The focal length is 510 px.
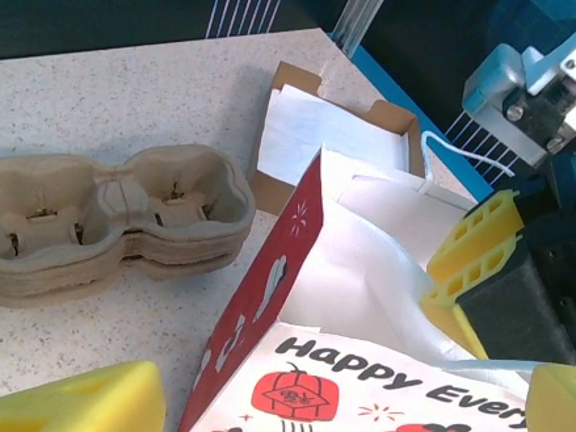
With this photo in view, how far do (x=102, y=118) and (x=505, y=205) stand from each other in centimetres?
46.9

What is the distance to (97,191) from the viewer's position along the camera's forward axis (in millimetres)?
414

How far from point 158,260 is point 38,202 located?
104mm

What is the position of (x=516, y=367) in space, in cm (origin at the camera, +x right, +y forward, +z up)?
(9.5, 20.5, -6.3)

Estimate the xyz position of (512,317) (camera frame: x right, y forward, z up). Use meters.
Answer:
(0.091, 0.200, -0.041)

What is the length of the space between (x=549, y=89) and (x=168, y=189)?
363mm

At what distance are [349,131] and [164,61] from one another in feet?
0.84

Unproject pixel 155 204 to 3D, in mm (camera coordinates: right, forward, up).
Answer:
(-117, 469, 11)

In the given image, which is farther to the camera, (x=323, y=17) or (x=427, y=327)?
(x=323, y=17)

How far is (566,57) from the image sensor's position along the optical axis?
0.17 metres

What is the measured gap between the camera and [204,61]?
69.6 centimetres

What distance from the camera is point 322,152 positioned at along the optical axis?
268mm

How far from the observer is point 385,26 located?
2.781 ft

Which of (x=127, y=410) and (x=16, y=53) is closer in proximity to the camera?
(x=127, y=410)

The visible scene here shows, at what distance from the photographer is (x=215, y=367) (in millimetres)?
322

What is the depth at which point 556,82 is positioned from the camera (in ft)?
0.55

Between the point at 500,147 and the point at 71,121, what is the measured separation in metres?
0.58

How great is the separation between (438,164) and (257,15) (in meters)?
0.35

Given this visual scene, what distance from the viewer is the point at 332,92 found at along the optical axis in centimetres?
76.2

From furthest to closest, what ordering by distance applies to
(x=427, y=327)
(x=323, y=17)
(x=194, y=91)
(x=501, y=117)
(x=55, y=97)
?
(x=323, y=17)
(x=194, y=91)
(x=55, y=97)
(x=427, y=327)
(x=501, y=117)

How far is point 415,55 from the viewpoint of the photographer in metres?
0.82

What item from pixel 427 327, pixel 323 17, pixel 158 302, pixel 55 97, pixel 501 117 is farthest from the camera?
pixel 323 17

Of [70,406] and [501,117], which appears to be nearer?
[70,406]
